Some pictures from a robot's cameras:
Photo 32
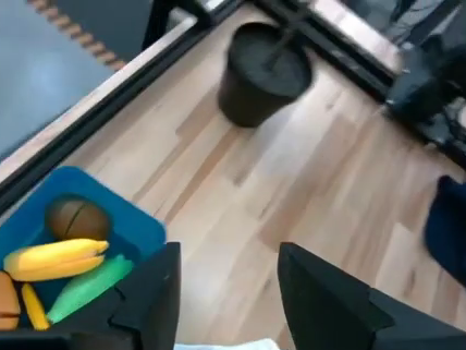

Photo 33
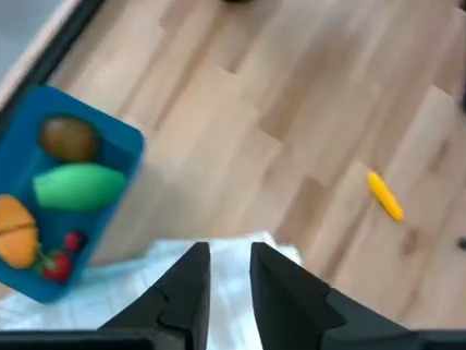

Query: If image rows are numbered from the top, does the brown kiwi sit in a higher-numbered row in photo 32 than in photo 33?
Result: yes
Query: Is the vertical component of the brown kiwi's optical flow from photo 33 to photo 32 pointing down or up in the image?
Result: down
